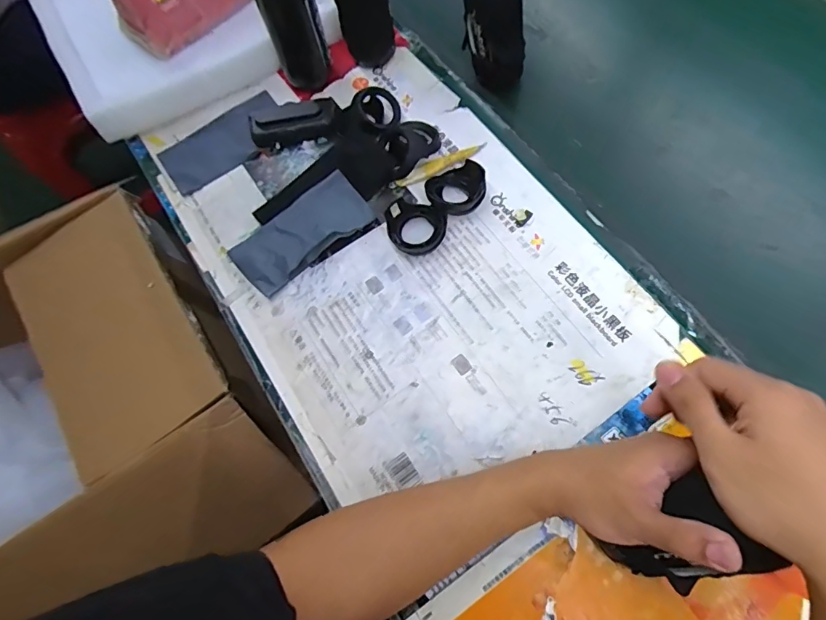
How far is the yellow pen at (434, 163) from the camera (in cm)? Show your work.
Edges: (391, 186), (485, 144)
Real size across the view ~ 12.4 cm
Size in pixels = sqrt((485 - 391)**2 + (186 - 144)**2) = 103 px
Focal length ~ 470 px
Depth = focal length * real size / size in pixels = 470 * 12.4 / 103 = 56.6 cm
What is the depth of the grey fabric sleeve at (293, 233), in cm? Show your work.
Edges: (245, 278), (359, 194)
Real size across the view ~ 16.1 cm
Size in pixels = sqrt((359 - 245)**2 + (278 - 194)**2) = 142 px
Depth = focal length * real size / size in pixels = 470 * 16.1 / 142 = 53.3 cm
